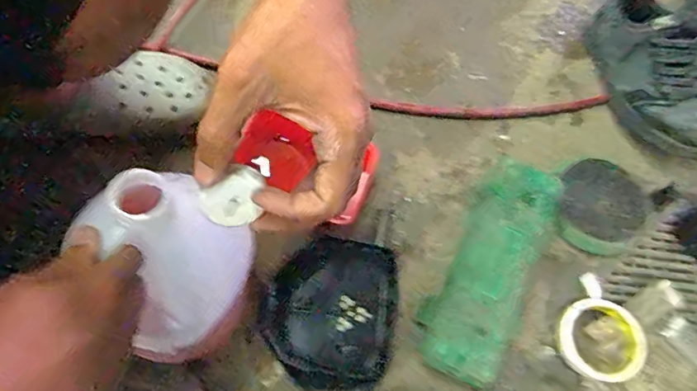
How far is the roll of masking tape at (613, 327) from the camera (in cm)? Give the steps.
Endpoints: (567, 305), (635, 376)
Real size ≈ 11.9 cm
Size in pixels = √((635 - 567)² + (376 - 305)²) = 98 px
Focal length ≈ 470 px
Distance = focal length × real size / size in pixels = 470 × 11.9 / 98 = 57.1 cm
